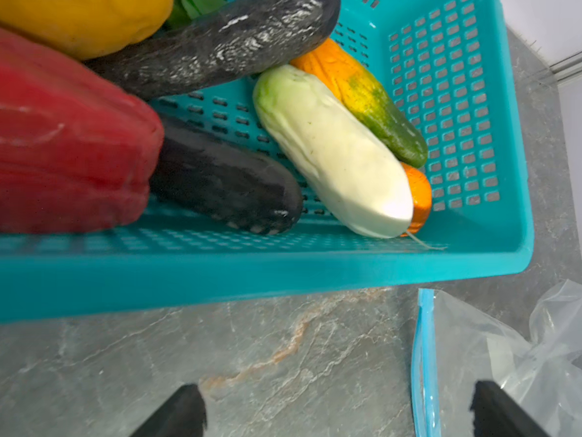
**Question:** Gripper vs the dark aubergine near (281,20) in the camera picture: move up or move down to point straight at it?
**Answer:** up

**Question:** Give the two-axis move, ignoring depth, that centers the gripper on the basket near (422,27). Use cm. A rough figure will do.
**Answer:** 9 to the right; 9 up

**Question:** hmm, the dark aubergine near (281,20)... left of my hand or right?
**Answer:** left

**Question:** The red pepper, left or right of the fingertips, and how much in cm? A rough figure will do.
**Answer:** 9 to the left

**Question:** Give me the depth of the red pepper. Use cm. A rough figure will do. Just the number.
**Answer:** 9

**Question:** Based on the wrist camera image, which vertical direction must the end effector shift to point directly at the red pepper?
**Answer:** up

